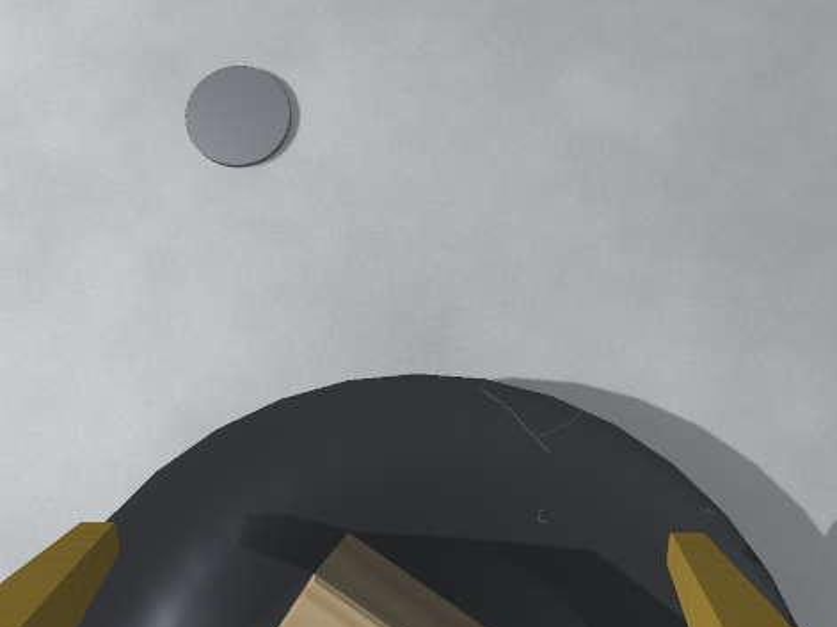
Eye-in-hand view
Q1. The coin, left or right of the fingertips, and how much?
A) 4.0 centimeters right
B) 4.0 centimeters left
A1. B) 4.0 centimeters left

Q2. I'm trying to aim at the point at (782,34) — tell me the sideways and up/down shift.
A) 9.0 centimeters left, 8.6 centimeters down
B) 9.0 centimeters right, 8.6 centimeters down
C) 9.0 centimeters right, 8.6 centimeters up
D) 9.0 centimeters left, 8.6 centimeters up
A2. C) 9.0 centimeters right, 8.6 centimeters up

Q3. How far are you from the point at (297,173)? Measure from the fingertips.
A) 2.4 centimeters
B) 5.7 centimeters
C) 3.7 centimeters
D) 8.8 centimeters
A3. D) 8.8 centimeters

Q4. Which direction along the image's vertical axis must the gripper shift to point at the coin?
A) up
B) down
A4. A) up

Q5. Does the point at (146,288) appear on the left or right relative to the tool tip?
A) left
B) right
A5. A) left

